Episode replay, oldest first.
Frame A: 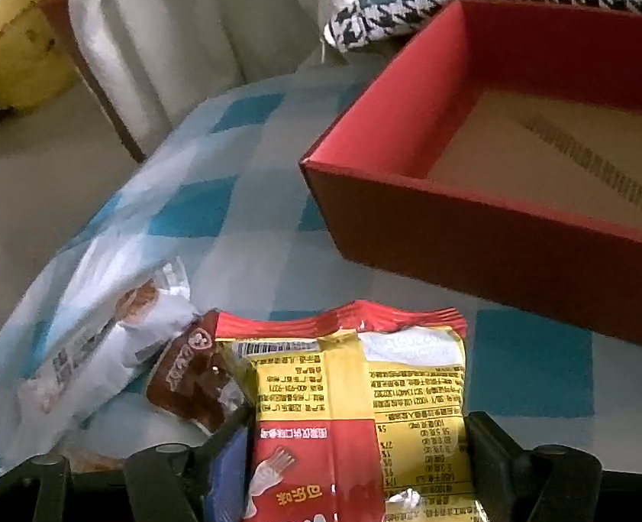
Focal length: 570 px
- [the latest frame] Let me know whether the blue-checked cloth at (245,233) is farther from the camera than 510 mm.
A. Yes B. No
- B. No
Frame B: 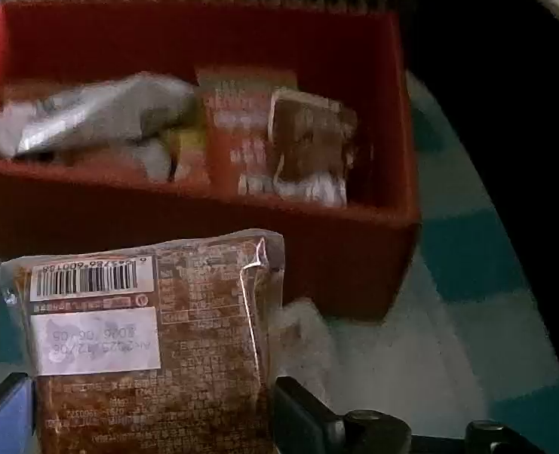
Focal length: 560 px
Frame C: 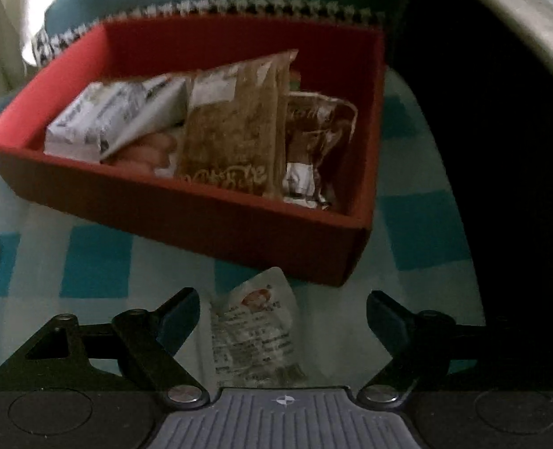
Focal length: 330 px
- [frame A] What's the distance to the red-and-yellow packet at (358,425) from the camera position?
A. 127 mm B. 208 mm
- A. 127 mm
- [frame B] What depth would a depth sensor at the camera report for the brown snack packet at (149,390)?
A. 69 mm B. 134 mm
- B. 134 mm
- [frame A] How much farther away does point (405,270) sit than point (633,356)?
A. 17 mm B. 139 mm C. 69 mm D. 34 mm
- C. 69 mm
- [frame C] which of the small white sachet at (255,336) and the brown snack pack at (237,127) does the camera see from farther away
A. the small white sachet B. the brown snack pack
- B. the brown snack pack
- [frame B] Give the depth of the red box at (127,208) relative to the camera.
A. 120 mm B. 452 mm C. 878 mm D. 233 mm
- D. 233 mm
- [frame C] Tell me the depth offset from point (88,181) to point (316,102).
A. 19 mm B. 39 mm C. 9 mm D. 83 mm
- B. 39 mm
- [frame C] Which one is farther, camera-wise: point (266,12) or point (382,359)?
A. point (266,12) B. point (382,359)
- A. point (266,12)
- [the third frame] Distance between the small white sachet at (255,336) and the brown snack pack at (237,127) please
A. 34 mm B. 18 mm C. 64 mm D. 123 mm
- D. 123 mm
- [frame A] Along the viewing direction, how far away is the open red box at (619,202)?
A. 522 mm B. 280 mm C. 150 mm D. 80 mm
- B. 280 mm
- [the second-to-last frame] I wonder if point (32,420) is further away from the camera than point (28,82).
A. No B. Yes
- A. No
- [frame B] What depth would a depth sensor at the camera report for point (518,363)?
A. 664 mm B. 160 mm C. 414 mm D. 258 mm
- D. 258 mm
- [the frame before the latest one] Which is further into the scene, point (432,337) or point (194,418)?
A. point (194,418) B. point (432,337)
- B. point (432,337)
